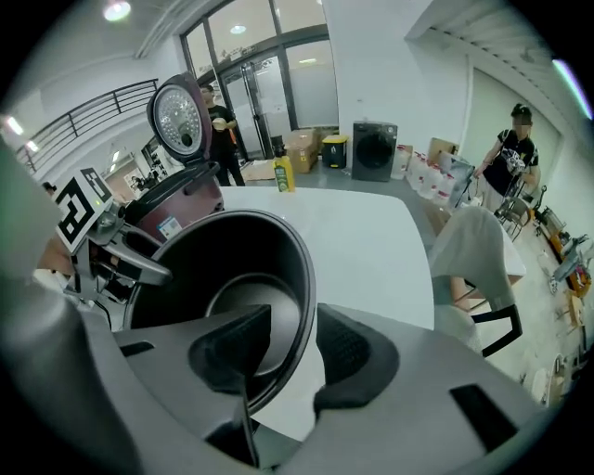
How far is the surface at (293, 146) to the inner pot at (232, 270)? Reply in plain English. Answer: Looks like 101.9 in.
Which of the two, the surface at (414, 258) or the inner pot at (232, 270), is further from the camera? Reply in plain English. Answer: It's the surface at (414, 258).
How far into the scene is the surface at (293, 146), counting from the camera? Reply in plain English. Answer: Estimated at 87.8 in.
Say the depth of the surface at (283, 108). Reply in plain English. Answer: Estimated at 90.6 in.
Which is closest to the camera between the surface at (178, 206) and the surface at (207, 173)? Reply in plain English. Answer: The surface at (178, 206) is closest.
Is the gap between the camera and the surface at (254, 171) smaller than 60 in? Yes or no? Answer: No.
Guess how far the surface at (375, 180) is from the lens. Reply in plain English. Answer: Around 74.0 in.
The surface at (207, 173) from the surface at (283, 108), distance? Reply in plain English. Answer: I'd say 124.0 in.
